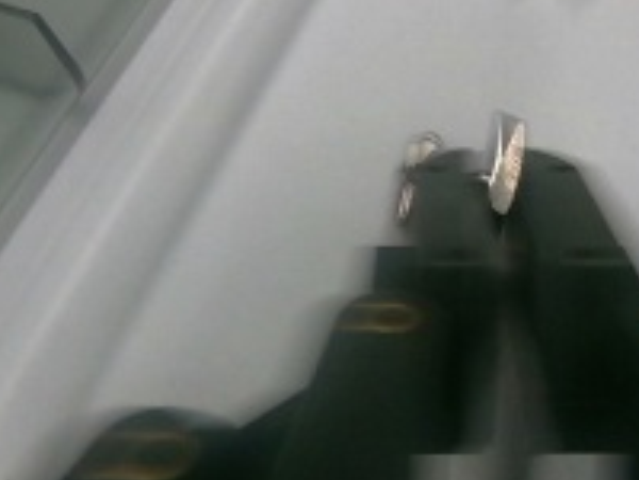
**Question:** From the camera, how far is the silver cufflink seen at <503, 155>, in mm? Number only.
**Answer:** 100

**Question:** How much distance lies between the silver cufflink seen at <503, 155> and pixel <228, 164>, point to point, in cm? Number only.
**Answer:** 4.9

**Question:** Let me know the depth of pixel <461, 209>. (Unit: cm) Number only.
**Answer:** 9.0

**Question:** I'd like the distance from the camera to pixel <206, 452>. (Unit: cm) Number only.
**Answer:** 6.3

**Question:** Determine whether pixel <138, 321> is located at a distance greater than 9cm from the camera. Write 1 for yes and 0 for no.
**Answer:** 1

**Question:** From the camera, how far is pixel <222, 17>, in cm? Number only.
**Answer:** 14.0

